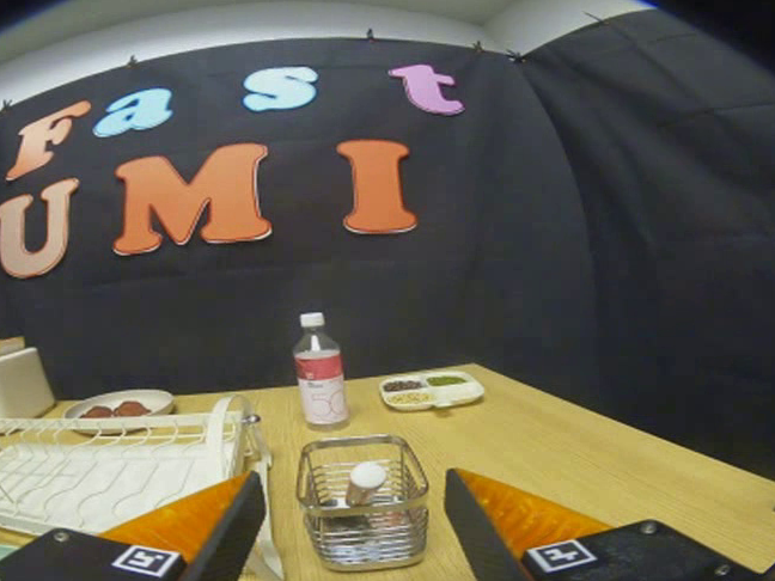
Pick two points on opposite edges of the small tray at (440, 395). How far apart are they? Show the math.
Real size ~ 16.2 cm
Opposite edges: (380, 395), (480, 385)
Size in the image = sqrt((480 - 380)**2 + (395 - 385)**2) = 100 px
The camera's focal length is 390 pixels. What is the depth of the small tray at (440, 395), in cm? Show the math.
Depth = focal length * real size / size in the image = 390 * 16.2 / 100 = 63.2 cm
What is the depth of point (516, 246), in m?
0.802
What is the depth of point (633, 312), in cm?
73.2
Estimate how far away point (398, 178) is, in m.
0.755
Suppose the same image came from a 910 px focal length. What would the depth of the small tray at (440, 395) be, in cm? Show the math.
Depth = focal length * real size / size in the image = 910 * 16.2 / 100 = 147.4 cm
